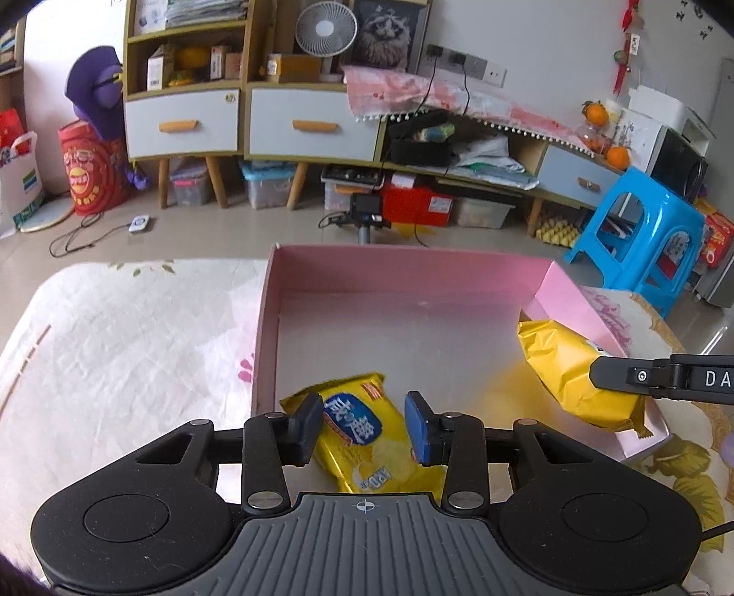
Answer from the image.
How far is the blue label seen at x=367, y=440 from where the picture was taken?
Answer: It's 16.1 cm away.
Measure how far the point at x=106, y=340 and the blue label seen at x=367, y=440 are from each other.
Answer: Straight line: 20.5 cm.
Estimate depth: the point at x=349, y=166.
Answer: 97.2 cm, roughly.
